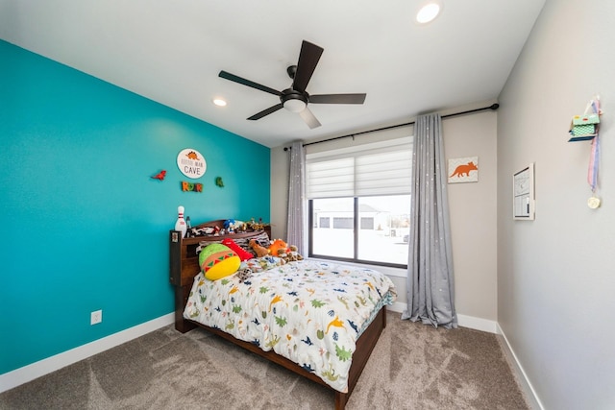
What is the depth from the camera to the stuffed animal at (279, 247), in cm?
313.8
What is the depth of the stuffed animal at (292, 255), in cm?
304.4
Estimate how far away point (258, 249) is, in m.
3.018
